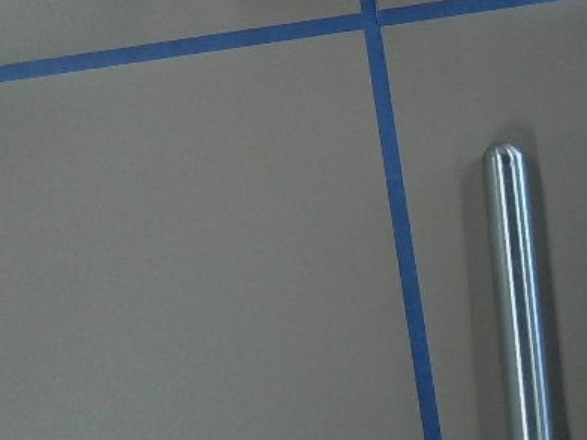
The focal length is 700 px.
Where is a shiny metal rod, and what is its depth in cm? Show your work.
Location: (505, 169)
Edge pixels: (498, 307), (540, 303)
Span in the image = sqrt((540 - 498)**2 + (307 - 303)**2) = 42 px
Physical span ~ 2.3 cm
Depth = focal length * physical span / span in the image = 700 * 2.3 / 42 = 38.3 cm
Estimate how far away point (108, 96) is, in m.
0.409
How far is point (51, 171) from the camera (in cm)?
40.8
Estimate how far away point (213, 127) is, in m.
0.407
